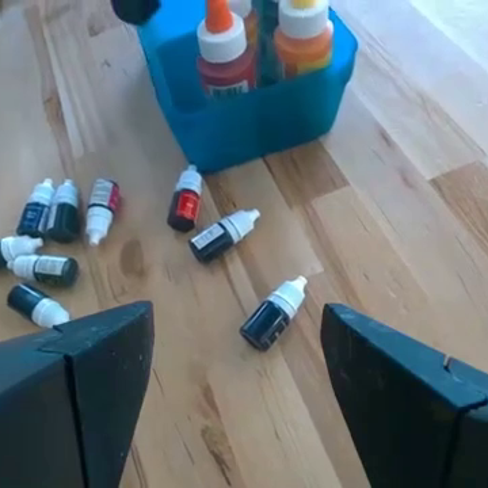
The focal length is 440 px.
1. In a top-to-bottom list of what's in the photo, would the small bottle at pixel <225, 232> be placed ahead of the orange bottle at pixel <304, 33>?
no
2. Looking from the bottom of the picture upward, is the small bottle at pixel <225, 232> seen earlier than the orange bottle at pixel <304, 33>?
yes
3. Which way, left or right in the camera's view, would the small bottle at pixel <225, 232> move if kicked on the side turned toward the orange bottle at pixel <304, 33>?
left
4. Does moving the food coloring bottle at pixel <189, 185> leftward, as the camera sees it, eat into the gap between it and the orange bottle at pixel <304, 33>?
no
